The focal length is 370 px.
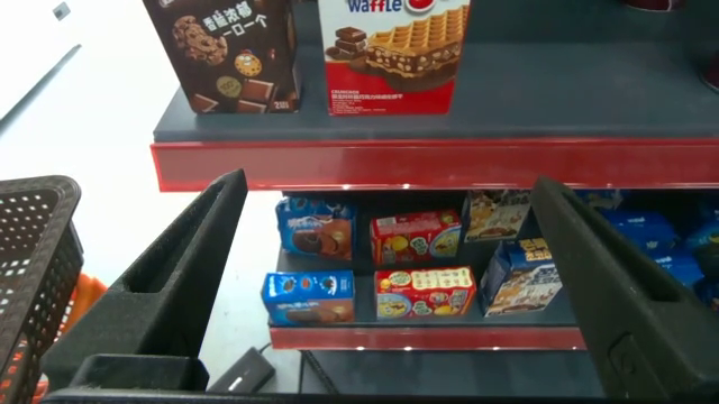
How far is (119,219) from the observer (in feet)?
3.83

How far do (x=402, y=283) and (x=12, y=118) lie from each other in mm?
1796

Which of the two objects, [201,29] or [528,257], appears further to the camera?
[528,257]

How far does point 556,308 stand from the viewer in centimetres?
56.1

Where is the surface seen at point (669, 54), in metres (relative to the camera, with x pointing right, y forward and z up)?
(0.286, 0.338, 0.141)

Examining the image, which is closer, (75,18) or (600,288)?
(600,288)

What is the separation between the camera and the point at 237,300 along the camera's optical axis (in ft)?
3.28

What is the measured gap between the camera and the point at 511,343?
571 mm

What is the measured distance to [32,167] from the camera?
1.31m

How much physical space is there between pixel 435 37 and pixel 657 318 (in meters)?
0.21

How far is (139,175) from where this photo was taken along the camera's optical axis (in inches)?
50.65

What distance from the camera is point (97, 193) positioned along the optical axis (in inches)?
48.42

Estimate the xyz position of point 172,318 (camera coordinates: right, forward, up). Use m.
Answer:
(-0.041, 0.079, -0.024)

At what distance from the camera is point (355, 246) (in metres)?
0.56

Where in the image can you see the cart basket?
(33, 258)

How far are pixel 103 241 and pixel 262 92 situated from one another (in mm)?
1134

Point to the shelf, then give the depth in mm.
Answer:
[451, 166], 269 mm

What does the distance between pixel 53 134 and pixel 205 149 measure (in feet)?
5.25
